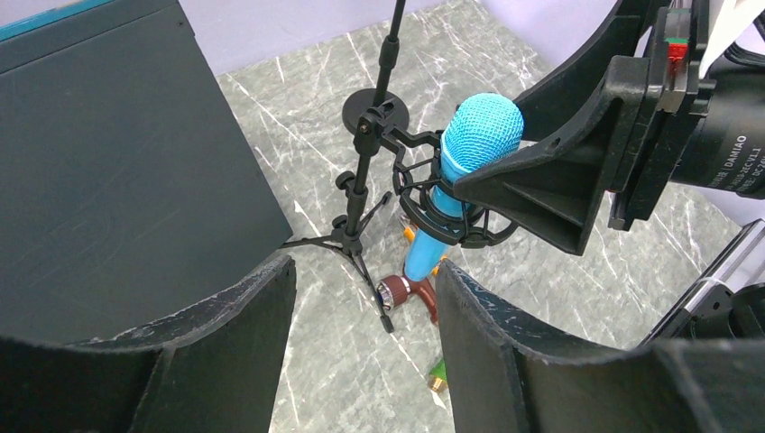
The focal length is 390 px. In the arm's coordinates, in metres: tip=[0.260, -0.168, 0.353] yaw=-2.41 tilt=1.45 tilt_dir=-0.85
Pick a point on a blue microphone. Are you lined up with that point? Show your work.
Blue microphone: at (482, 134)
Going straight down, the gripper lands at: (331, 393)
Offset right in the image: about 0.067 m
Offset up in the image: about 0.098 m
Image right, in the arm's axes = (cos(yaw), sin(yaw)) = (cos(-2.41), sin(-2.41)) = (-0.744, -0.668)
Image up, in the arm's axes = (-sin(yaw), cos(yaw)) = (0.668, -0.744)
Move = offset right * image right + offset up * image up = 0.067 * (-0.744, -0.668) + 0.098 * (0.668, -0.744) = (0.016, -0.118) m
Goal = tip + move = (0.260, -0.168) + (0.016, -0.118) = (0.276, -0.286) m
Length of the move = sqrt(0.016^2 + (-0.118)^2) = 0.119 m
Lined up (within 0.02 m)? 0.119 >= 0.02, so no
